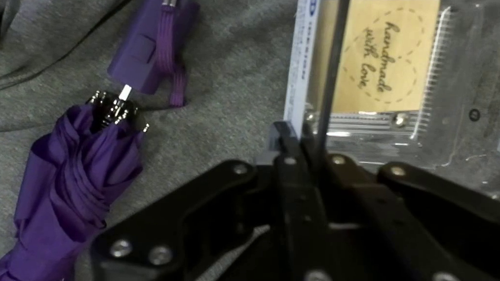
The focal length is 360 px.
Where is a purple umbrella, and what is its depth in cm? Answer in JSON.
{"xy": [75, 169], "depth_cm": 24.2}
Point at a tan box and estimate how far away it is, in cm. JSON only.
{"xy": [382, 60], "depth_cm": 18.5}
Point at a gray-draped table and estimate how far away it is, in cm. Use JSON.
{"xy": [231, 57], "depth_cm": 28.3}
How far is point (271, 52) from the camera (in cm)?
28.3
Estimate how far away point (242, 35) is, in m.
0.279
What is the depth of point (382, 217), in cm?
9.1
